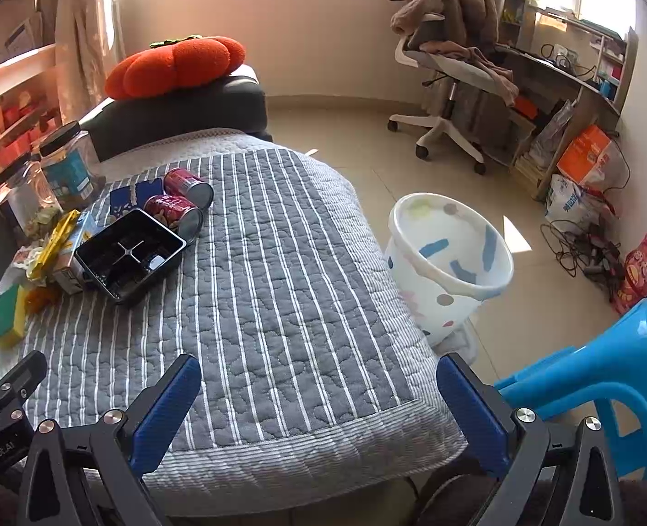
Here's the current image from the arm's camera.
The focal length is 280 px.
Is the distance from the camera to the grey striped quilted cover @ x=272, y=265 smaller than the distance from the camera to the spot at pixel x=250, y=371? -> No.
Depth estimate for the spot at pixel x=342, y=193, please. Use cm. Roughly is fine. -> 44
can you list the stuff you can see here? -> there are cans, jars, a black tray, a sponge, an orange cushion, a spotted bin, an office chair, a blue plastic chair and a cluttered desk.
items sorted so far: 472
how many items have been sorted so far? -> 472 items
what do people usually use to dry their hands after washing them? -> a towel
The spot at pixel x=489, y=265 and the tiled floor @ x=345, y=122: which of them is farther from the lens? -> tiled floor @ x=345, y=122
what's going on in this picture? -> two gripper arms with blue pads are in front of a surface with a striped quilted cover and assorted items on it, in a room with a bin, a desk and chairs.
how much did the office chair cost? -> can't tell from a photo
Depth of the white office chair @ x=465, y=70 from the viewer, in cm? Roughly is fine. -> 83
